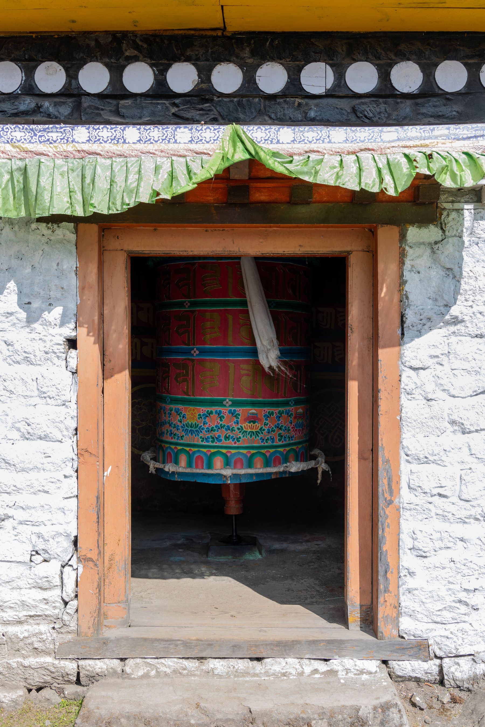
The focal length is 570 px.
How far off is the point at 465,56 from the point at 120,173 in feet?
6.42

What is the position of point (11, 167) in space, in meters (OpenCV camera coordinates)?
(-1.03, -0.87, 2.54)

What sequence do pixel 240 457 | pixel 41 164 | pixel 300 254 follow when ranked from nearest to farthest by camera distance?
pixel 41 164 < pixel 300 254 < pixel 240 457

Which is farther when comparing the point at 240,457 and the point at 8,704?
the point at 240,457

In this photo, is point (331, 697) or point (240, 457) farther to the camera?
point (240, 457)

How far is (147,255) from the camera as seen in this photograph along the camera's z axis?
3.05 meters

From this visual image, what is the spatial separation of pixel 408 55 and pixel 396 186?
1086mm

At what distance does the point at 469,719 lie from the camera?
275cm

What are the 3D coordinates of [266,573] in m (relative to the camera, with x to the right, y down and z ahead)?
(0.17, 1.48, 4.02)

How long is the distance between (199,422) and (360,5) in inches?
105

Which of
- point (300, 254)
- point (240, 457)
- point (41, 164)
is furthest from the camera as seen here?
point (240, 457)

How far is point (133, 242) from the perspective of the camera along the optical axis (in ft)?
9.74

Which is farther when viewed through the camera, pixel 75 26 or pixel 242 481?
pixel 242 481

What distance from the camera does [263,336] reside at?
13.0 feet

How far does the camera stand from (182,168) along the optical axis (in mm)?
2467

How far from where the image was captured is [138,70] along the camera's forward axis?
120 inches

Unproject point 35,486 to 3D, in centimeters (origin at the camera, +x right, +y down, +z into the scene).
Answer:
(-103, 62, 286)

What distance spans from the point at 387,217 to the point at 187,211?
0.99m

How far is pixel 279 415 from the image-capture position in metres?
4.14

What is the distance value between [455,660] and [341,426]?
285cm

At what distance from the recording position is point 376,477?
9.55 ft

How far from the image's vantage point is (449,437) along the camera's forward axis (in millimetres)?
2863

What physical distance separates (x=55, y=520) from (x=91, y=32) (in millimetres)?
2558
